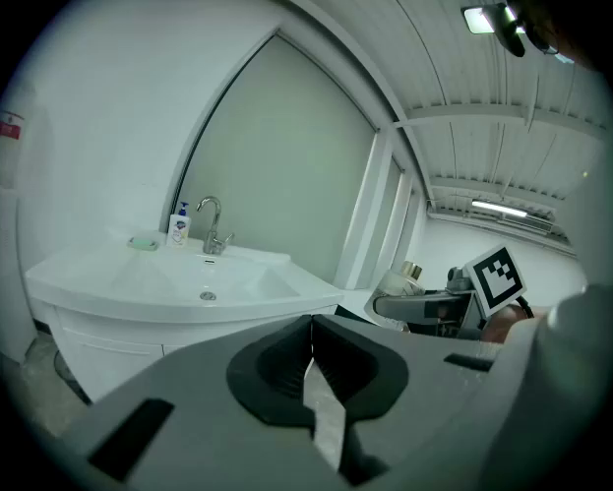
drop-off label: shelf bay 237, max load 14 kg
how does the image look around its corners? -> the corners are dark, and the wide-angle lens bends the view.
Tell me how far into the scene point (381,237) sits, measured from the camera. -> 86.3 inches
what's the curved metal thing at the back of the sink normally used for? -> it's a faucet, used for running water to wash things.
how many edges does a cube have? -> twelve edges
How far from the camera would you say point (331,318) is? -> 3.8 inches
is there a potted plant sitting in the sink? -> no, there isn't
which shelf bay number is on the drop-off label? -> the label says shelf bay 237.
